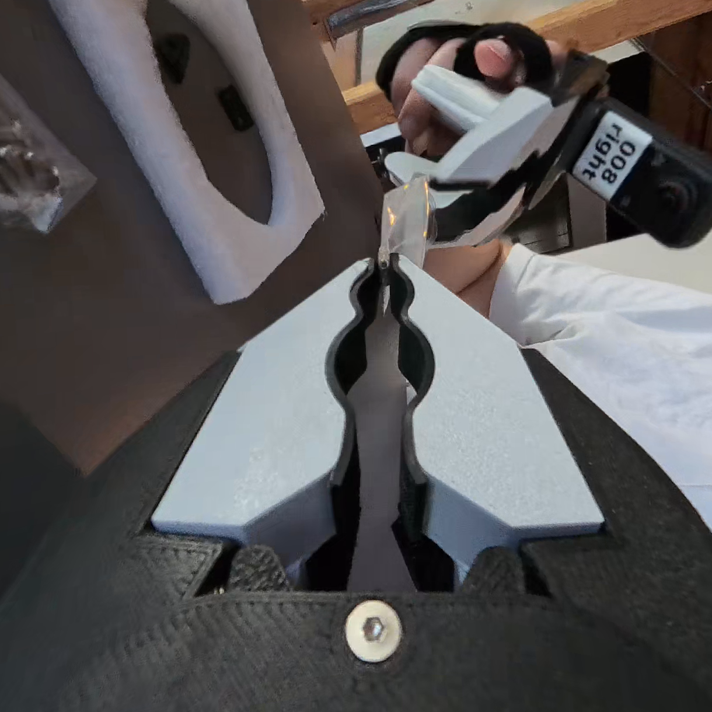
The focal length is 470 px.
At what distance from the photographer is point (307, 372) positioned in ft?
0.302

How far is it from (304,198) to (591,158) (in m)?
0.165

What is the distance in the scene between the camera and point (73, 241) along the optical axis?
4.64 inches

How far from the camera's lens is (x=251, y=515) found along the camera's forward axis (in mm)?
70

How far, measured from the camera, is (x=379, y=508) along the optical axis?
276 mm

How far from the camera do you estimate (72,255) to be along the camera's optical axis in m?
0.117

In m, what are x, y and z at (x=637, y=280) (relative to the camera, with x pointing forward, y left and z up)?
(0.374, -0.238, 0.066)

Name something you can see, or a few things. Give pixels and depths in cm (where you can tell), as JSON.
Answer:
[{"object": "white foam block", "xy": [191, 83], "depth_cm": 18.0}, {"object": "small clear plastic bag", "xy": [404, 223]}]

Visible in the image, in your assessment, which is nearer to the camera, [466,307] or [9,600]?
[9,600]

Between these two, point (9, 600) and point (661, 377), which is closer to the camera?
point (9, 600)

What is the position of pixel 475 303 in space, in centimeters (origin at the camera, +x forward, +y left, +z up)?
(41.7, -11.1, 5.0)

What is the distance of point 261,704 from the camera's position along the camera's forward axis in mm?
50

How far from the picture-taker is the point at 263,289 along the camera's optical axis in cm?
20.2

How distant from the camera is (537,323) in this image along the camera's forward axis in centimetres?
38.8

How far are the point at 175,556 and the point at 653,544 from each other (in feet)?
0.205

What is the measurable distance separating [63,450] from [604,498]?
105 mm

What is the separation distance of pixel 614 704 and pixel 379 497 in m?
0.238

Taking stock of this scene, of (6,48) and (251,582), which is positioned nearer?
(251,582)
